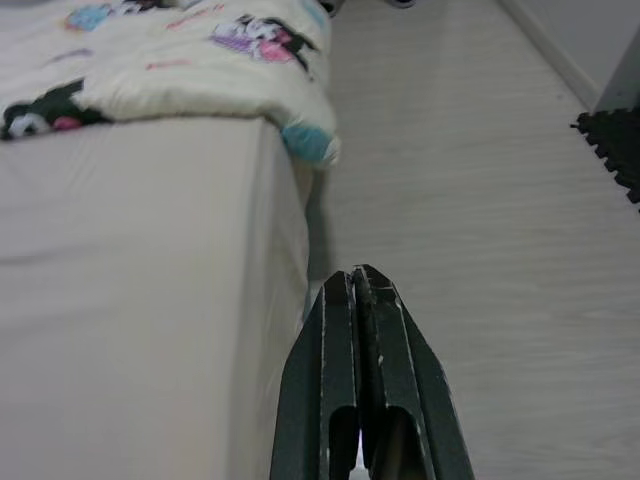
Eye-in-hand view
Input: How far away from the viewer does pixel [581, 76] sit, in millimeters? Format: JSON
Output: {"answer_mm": 1276}
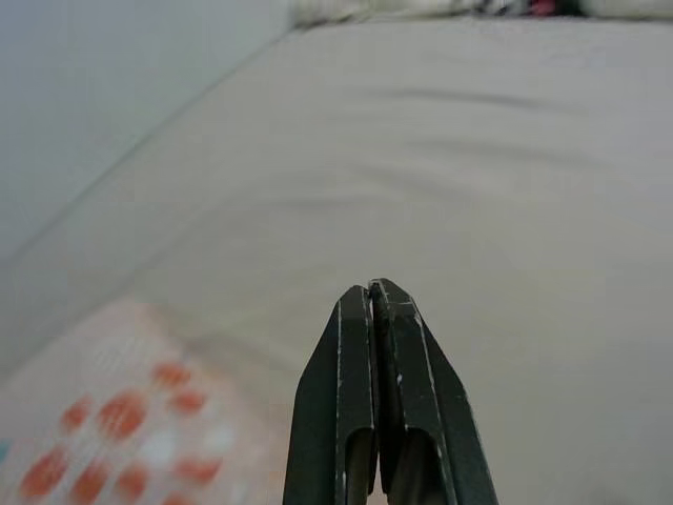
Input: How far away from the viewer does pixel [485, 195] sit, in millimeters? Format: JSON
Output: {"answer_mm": 485}
